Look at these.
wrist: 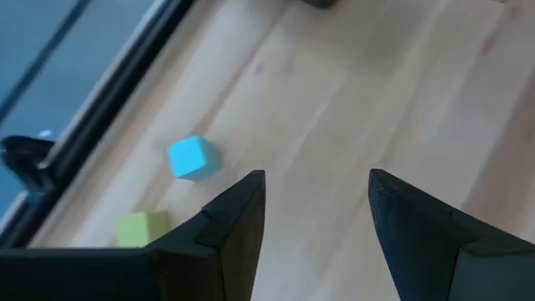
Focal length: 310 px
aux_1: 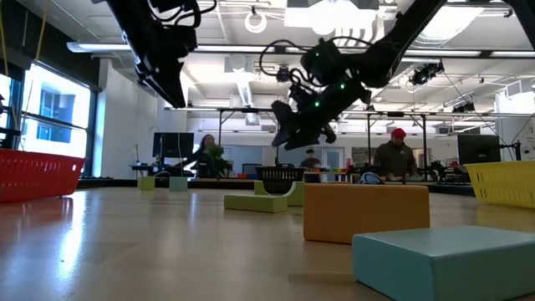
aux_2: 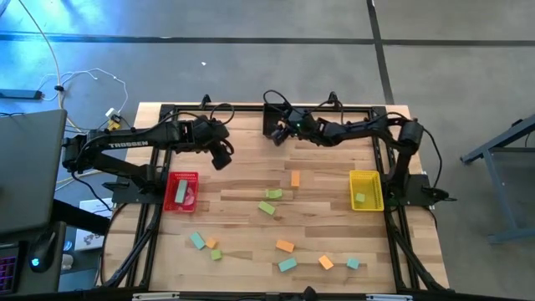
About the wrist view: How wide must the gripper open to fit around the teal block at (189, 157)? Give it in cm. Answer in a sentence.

It measures about 4.3 cm.

